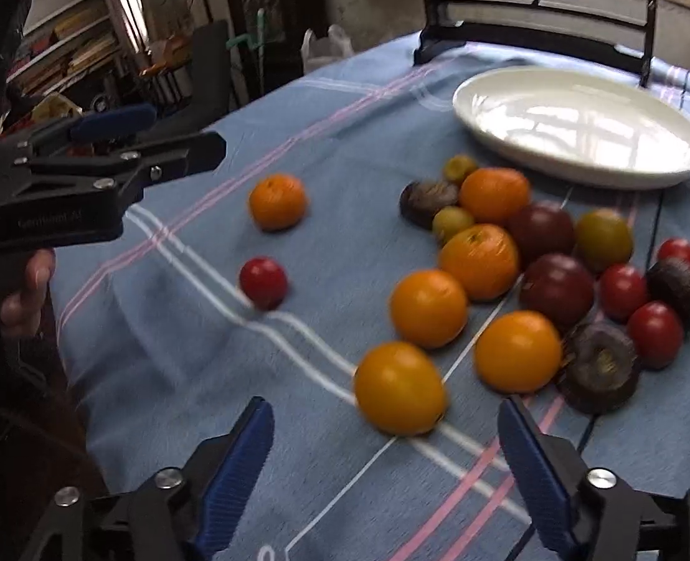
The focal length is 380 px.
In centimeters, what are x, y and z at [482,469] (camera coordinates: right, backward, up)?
(5.5, -13.6, -7.7)

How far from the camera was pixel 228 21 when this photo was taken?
1640 millimetres

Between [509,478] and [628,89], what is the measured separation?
43.7cm

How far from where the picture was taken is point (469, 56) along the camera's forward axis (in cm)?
50.8

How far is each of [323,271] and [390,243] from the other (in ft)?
0.155

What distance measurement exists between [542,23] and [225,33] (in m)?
1.527

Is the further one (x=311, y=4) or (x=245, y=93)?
(x=245, y=93)

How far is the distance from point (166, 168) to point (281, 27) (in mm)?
1703

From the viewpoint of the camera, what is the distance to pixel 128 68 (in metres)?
3.461

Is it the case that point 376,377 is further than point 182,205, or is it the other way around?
point 182,205

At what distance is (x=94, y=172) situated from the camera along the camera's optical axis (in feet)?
0.375

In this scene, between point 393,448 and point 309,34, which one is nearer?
point 393,448

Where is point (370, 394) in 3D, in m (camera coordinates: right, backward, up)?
(0.010, -0.151, -0.046)

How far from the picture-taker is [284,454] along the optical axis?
15.8cm

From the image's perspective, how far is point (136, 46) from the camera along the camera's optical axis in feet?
9.711

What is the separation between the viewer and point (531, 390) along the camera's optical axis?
0.483ft

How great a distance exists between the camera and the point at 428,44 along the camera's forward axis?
0.527m
